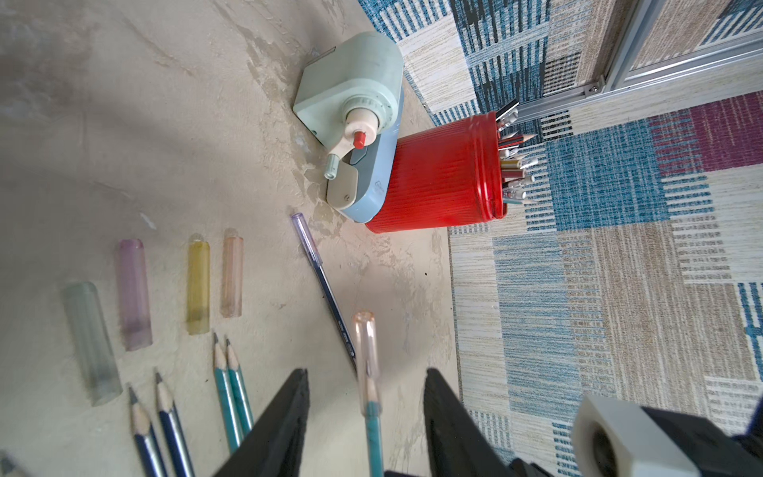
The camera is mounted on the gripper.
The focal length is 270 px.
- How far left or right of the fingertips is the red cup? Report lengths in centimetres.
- right 7.1 cm
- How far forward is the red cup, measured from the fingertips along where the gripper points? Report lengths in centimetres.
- approximately 18.3 cm
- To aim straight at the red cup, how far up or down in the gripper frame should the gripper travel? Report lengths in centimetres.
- up 0.4 cm
